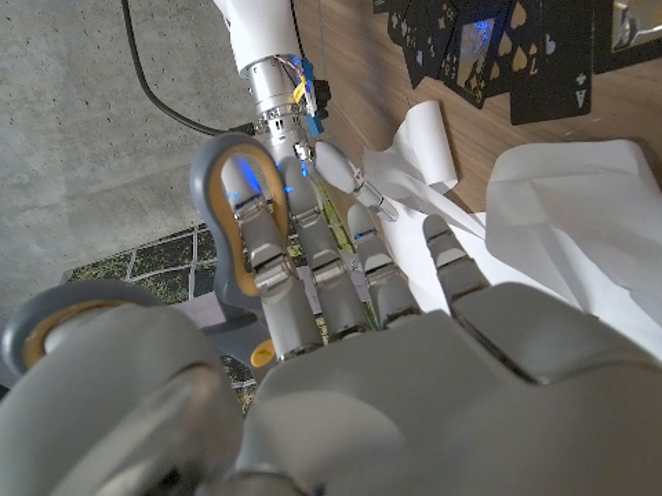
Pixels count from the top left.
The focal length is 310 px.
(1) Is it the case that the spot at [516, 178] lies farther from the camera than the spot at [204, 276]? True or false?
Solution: False.
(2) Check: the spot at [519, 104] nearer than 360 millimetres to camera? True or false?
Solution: True.
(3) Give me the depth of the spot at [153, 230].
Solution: 1040 millimetres.
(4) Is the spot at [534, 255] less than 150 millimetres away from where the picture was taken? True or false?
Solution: False.
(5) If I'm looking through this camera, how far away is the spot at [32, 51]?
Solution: 675 millimetres.
